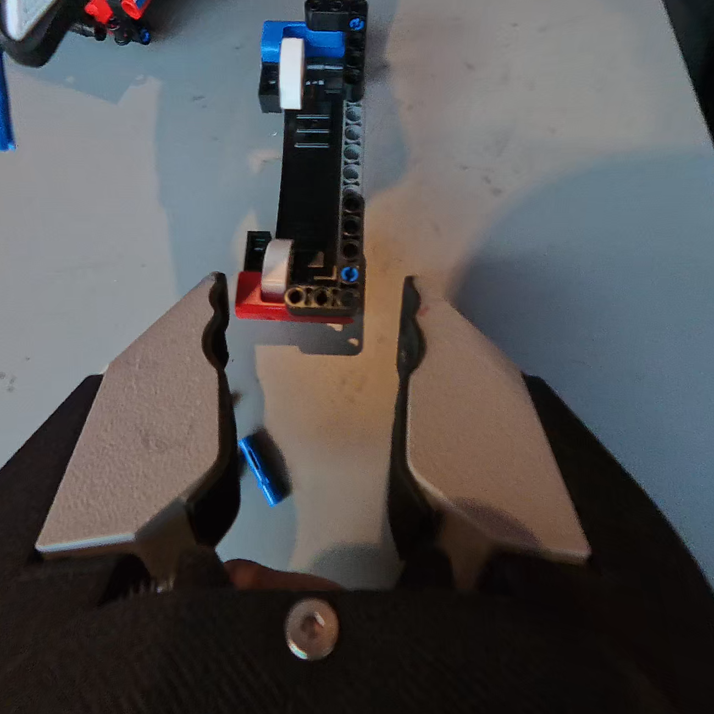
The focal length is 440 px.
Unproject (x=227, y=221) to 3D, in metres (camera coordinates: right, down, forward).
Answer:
(-0.053, -0.055, 0.169)

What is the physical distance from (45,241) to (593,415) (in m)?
0.21

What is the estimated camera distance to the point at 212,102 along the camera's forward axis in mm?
179

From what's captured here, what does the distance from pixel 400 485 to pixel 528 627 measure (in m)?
0.03

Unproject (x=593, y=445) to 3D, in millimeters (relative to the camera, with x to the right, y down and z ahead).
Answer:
(40, 15, 82)

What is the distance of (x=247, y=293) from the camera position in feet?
0.44

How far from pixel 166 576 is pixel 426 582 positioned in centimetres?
3.9

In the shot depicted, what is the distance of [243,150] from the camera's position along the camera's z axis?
0.17 m

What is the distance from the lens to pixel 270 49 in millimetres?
143

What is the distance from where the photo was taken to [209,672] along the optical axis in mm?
48

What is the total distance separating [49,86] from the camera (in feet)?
0.59

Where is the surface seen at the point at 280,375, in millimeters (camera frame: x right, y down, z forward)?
(-29, 6, 158)

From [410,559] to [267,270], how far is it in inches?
3.70

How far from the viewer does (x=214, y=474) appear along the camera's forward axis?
0.07 m

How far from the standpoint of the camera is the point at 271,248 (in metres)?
0.13

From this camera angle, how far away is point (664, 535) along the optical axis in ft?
0.23

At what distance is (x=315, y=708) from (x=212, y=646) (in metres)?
0.01
